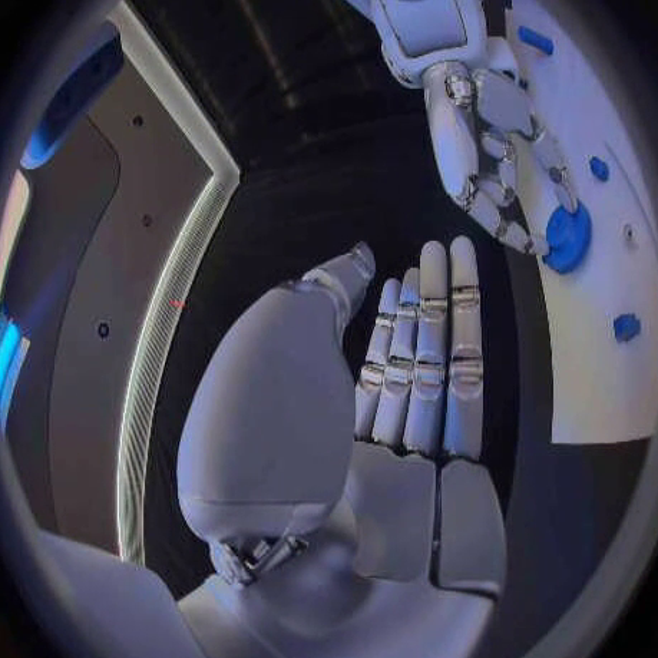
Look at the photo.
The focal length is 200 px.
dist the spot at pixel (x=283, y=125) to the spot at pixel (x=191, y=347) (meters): 1.431
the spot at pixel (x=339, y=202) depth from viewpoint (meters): 0.883
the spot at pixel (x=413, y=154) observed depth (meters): 0.804
